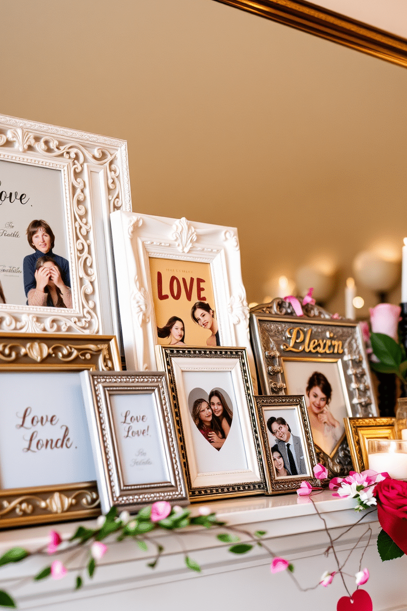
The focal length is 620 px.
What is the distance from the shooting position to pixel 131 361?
987mm

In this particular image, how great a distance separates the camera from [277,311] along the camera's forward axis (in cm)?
125

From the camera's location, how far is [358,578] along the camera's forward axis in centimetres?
92

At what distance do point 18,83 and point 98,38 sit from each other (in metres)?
0.21

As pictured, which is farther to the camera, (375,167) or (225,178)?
(375,167)

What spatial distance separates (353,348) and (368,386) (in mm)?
85

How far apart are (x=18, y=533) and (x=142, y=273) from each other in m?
0.45

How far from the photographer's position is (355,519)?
1.02m

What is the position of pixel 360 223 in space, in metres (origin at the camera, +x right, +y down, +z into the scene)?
(0.41, -0.21, 1.60)

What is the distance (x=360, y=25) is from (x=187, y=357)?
3.80 feet

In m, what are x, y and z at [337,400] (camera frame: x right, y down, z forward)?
(0.27, 0.19, 1.26)

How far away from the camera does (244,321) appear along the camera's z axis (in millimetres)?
1130

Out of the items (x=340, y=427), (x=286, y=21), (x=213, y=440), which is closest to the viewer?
(x=213, y=440)

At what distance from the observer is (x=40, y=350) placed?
87cm

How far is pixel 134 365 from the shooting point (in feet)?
3.22

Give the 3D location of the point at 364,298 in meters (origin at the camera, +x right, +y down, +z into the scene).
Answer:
(0.41, -0.02, 1.57)

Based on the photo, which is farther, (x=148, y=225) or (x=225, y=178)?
(x=225, y=178)

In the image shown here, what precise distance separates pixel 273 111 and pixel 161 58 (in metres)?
0.31

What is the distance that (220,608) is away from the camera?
3.00 feet

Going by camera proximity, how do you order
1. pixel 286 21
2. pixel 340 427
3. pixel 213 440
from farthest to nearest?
pixel 286 21 → pixel 340 427 → pixel 213 440

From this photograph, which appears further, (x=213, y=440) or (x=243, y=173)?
(x=243, y=173)

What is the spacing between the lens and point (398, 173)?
1.71m

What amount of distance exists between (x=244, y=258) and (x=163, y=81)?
415mm
